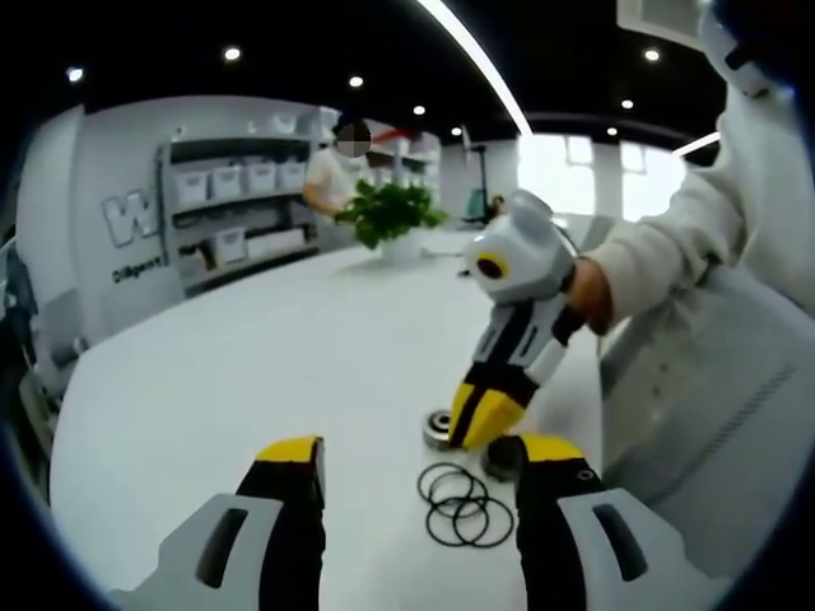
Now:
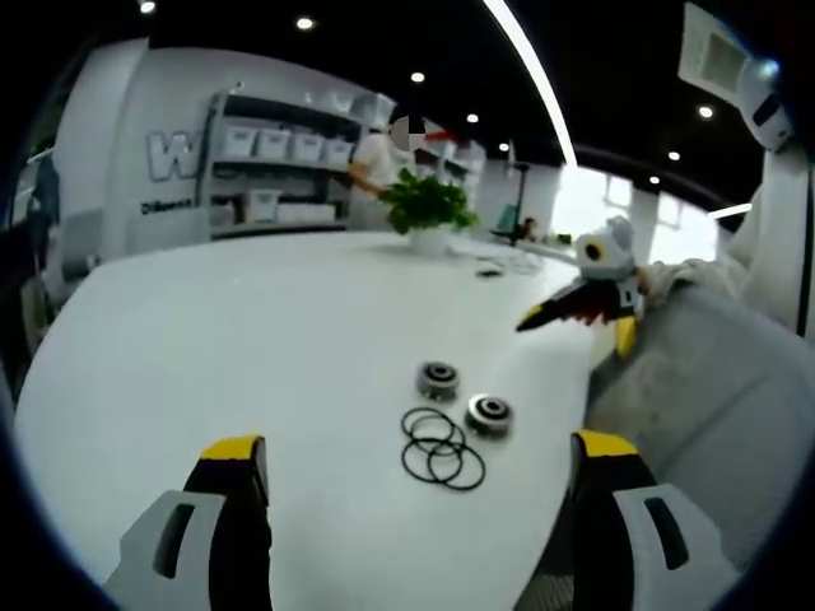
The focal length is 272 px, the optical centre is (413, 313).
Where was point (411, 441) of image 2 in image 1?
[432, 507]
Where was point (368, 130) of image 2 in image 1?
[318, 145]
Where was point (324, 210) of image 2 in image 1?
[292, 236]
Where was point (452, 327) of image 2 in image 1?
[447, 351]
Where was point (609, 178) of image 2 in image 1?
[567, 139]
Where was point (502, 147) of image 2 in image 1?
[454, 131]
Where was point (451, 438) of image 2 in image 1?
[472, 493]
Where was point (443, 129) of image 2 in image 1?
[393, 127]
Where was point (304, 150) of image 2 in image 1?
[259, 181]
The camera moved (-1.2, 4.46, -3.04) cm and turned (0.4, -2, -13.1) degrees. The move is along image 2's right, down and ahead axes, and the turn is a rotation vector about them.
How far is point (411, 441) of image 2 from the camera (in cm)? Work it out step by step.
Same point in image 1: (432, 507)
Lens distortion: too large to triangulate
Depth ≈ 19.0 cm
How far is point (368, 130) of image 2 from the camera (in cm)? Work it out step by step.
Same point in image 1: (318, 145)
Lens distortion: too large to triangulate
Depth ≈ 219.8 cm
